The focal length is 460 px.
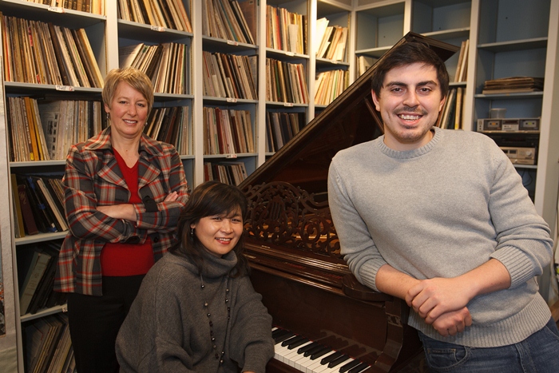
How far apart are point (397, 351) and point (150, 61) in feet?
7.25

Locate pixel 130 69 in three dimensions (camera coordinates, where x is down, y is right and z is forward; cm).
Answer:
(-47, -61, 188)

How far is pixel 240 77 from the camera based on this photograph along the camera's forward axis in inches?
128

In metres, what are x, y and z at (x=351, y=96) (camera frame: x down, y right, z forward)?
(-0.33, 0.26, 1.68)

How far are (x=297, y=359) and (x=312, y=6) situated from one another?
3.05 metres

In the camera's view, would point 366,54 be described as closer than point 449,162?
No

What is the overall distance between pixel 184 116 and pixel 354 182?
1899mm

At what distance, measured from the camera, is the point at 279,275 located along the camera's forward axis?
1576 mm

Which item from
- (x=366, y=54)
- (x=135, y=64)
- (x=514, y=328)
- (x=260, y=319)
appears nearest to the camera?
(x=514, y=328)

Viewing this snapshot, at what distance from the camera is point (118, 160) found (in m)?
1.87

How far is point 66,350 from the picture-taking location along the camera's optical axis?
249 cm

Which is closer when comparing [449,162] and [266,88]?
[449,162]

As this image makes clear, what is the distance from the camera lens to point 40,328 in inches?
97.0

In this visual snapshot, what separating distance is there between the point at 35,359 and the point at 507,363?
2.31m

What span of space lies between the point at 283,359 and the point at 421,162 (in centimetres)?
73

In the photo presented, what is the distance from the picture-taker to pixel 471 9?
11.5 ft

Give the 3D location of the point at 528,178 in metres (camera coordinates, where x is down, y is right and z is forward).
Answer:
(-0.06, 1.97, 3.66)

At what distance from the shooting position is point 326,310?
1.46 m

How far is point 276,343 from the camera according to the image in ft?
4.92

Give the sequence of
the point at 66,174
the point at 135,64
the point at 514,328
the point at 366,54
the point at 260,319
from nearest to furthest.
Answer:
the point at 514,328, the point at 260,319, the point at 66,174, the point at 135,64, the point at 366,54

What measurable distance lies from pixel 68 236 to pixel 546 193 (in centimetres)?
310

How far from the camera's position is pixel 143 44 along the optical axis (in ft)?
8.98

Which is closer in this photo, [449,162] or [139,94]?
[449,162]
